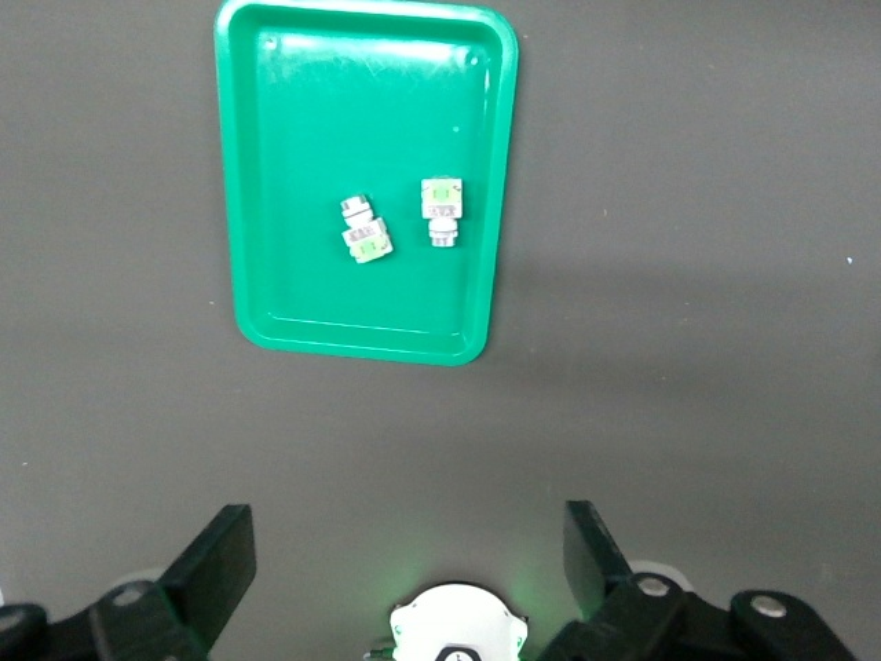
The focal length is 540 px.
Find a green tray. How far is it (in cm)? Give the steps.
Position in the image: (362, 97)
Opposite edges: (225, 167), (503, 189)
Size in pixels = √((503 − 225)² + (189 − 167)²) = 279 px
True size ≈ 26.3 cm
Depth = focal length × true size ÷ size in pixels = 540 × 26.3 ÷ 279 = 50.9 cm
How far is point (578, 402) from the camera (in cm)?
60.2
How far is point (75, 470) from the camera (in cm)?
68.2
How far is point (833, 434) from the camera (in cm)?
59.6
